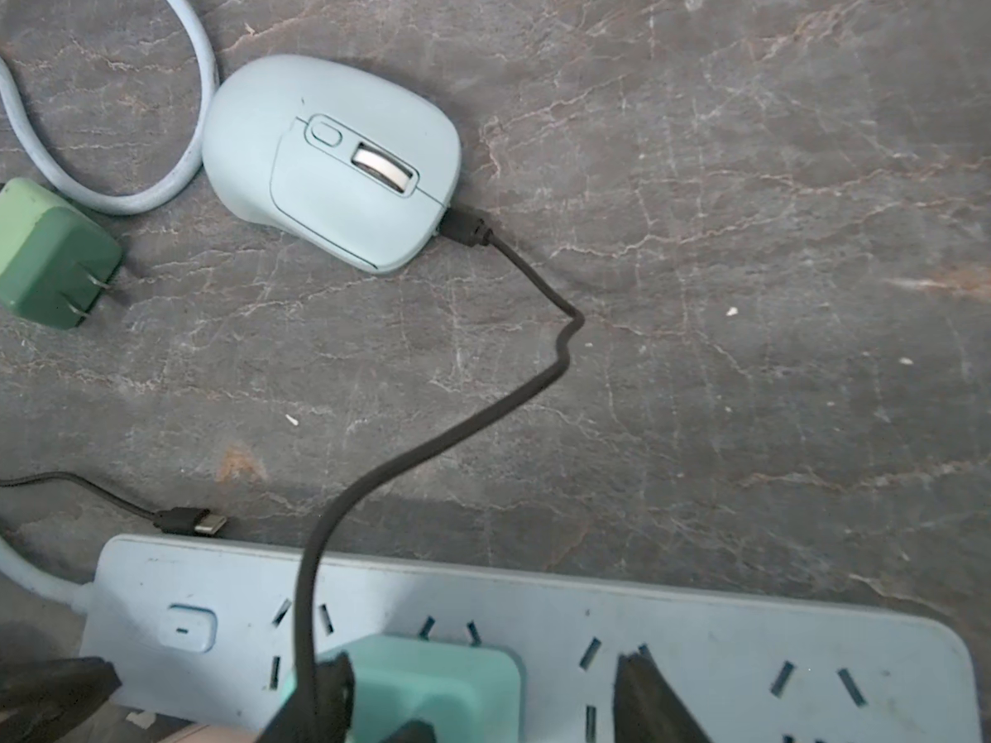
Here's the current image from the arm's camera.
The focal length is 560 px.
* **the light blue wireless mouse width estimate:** 0.056 m
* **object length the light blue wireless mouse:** 0.092 m
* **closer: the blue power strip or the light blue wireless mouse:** the blue power strip
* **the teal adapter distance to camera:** 0.097 m
